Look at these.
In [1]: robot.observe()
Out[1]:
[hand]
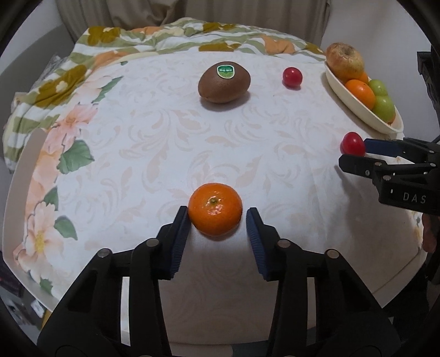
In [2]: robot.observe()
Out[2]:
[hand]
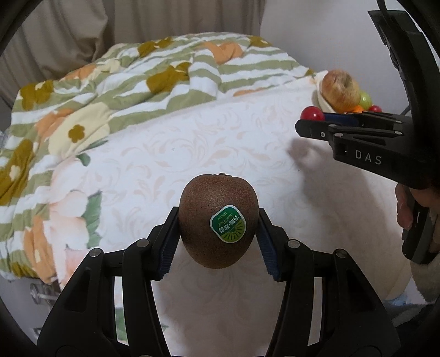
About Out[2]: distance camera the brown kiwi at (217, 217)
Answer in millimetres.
approximately 87 mm
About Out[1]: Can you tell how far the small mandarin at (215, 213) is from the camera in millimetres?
approximately 100 mm
